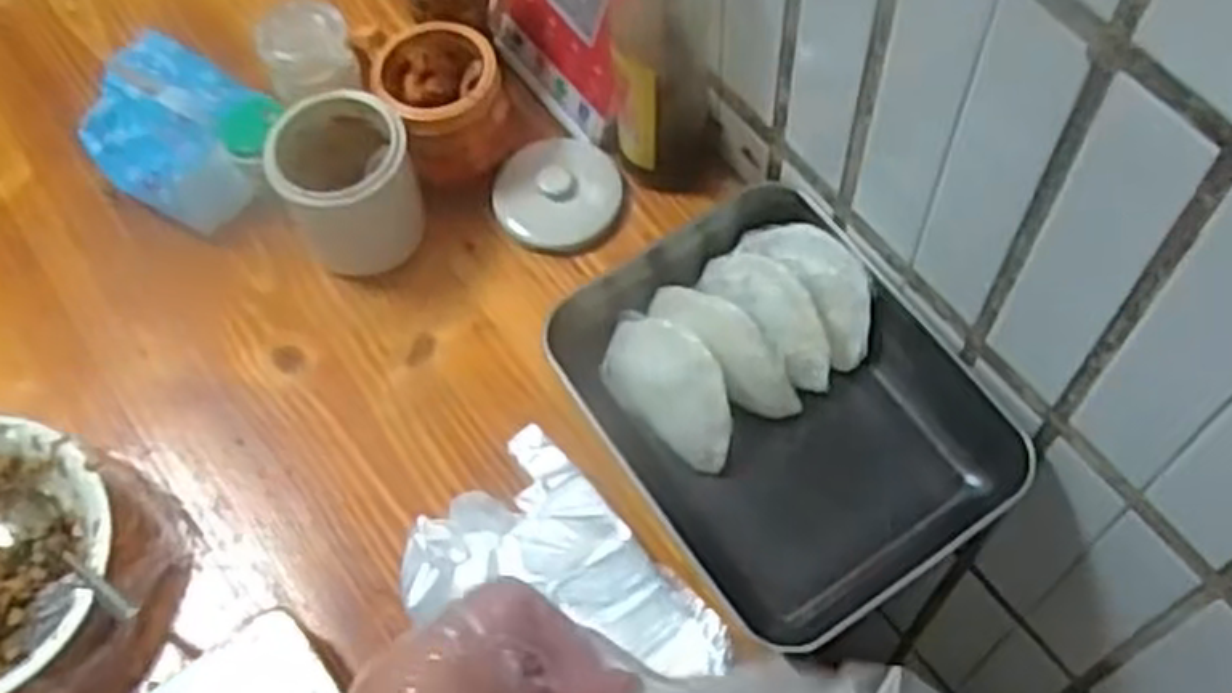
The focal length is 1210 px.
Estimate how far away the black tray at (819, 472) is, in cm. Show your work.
Edges: (668, 233), (920, 576)
Real size: about 25.6 cm
Size in pixels = sqrt((920 - 668)^2 + (576 - 233)^2) = 426 px
Distance = focal length * real size / size in pixels = 1210 * 25.6 / 426 = 72.7 cm
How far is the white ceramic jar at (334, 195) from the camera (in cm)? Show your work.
Edges: (343, 89), (343, 276)
Real size: about 12.1 cm
Size in pixels = 276 - 89 = 187 px
Distance = focal length * real size / size in pixels = 1210 * 12.1 / 187 = 78.3 cm
